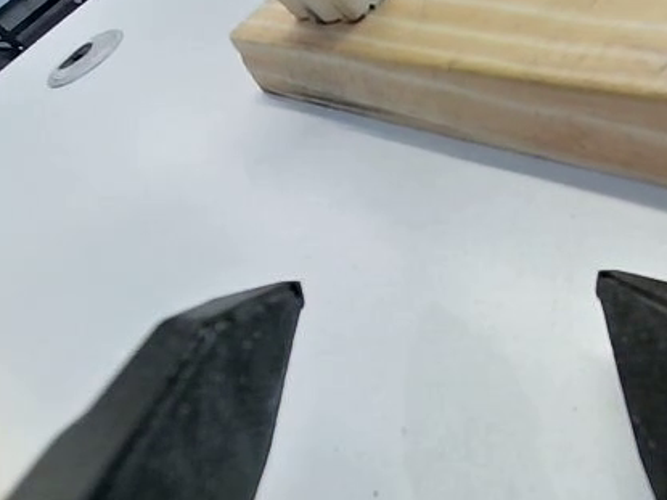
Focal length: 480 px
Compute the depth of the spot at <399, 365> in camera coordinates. approximately 11.9 centimeters
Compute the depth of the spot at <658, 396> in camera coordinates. approximately 6.6 centimeters
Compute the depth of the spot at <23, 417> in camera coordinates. approximately 17.7 centimeters
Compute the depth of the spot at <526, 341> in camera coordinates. approximately 10.7 centimeters
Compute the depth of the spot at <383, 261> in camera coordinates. approximately 14.0 centimeters
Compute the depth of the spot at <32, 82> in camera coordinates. approximately 39.4 centimeters
